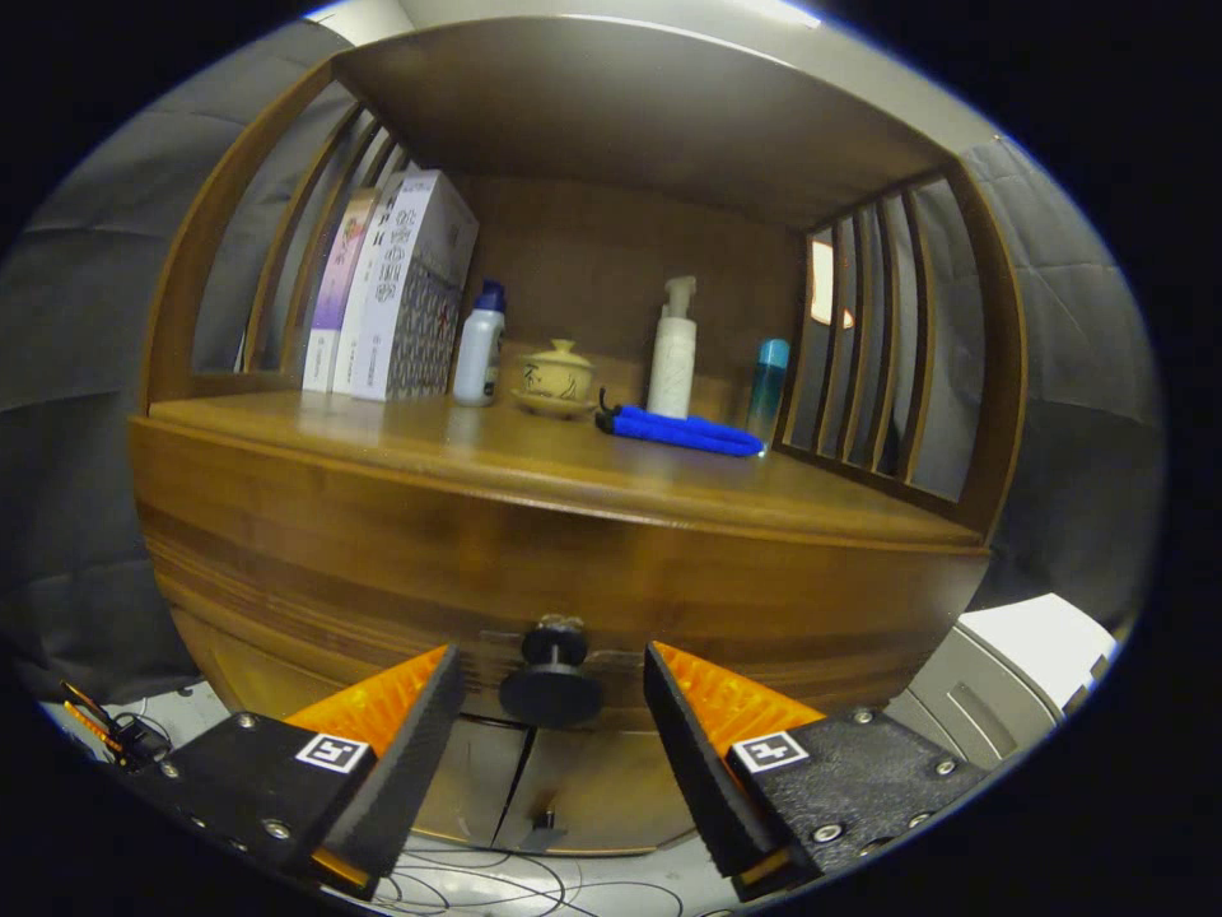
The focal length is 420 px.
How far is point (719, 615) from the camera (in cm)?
16.1
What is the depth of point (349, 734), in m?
0.077
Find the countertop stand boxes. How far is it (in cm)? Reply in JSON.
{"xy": [387, 293], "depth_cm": 29.2}
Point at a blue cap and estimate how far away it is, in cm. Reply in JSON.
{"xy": [493, 296], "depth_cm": 35.9}
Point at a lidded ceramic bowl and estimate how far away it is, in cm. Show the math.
Position in the image: (558, 377)
Edge pixels: (521, 371), (592, 383)
Apparent size = √((592 - 521)² + (383 - 371)²) = 72 px
Real size ≈ 6.9 cm
Distance = focal length × real size / apparent size = 420 × 6.9 / 72 = 40.2 cm
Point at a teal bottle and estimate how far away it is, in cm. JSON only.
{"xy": [768, 382], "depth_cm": 39.6}
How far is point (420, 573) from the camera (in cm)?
16.3
